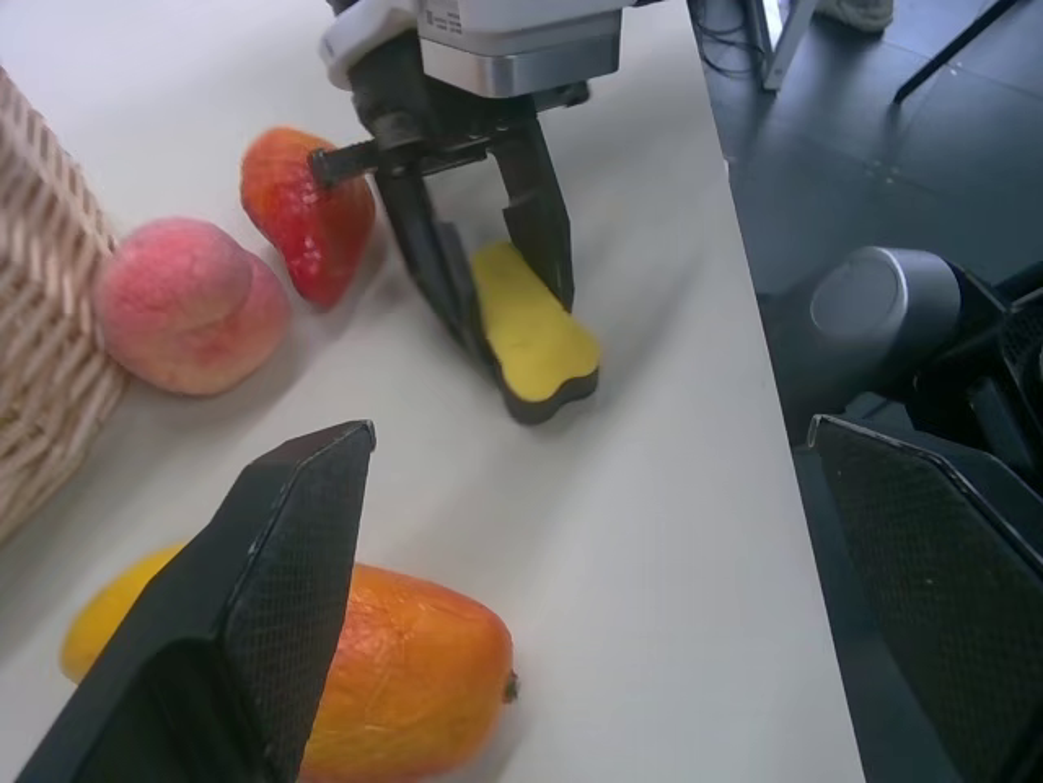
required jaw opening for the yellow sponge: 3.1 cm
